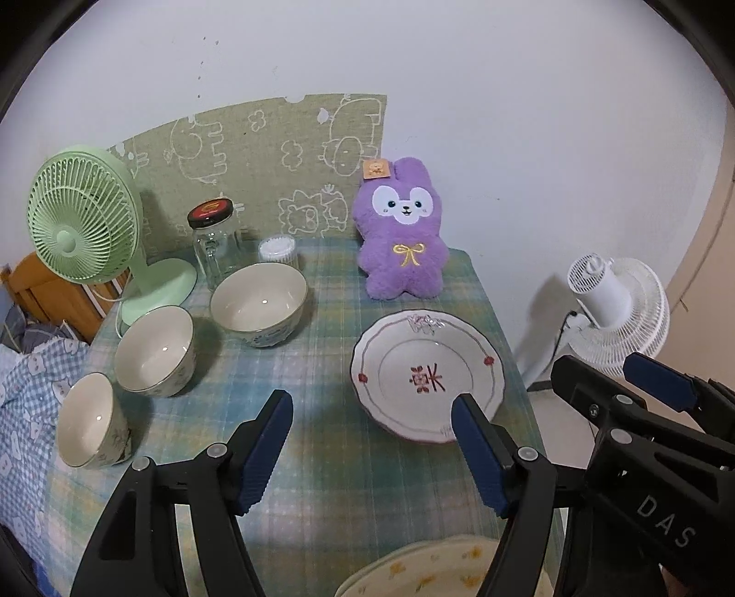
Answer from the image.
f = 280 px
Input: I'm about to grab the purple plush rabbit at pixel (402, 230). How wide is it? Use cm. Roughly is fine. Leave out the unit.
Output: 12
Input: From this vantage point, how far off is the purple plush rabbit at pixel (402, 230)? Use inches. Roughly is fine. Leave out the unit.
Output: 15
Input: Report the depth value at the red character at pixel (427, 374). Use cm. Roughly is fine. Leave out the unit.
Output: 32
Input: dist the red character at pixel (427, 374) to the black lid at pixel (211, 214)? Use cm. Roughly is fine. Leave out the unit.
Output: 35
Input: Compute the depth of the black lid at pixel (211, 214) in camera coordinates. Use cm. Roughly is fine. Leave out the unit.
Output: 32
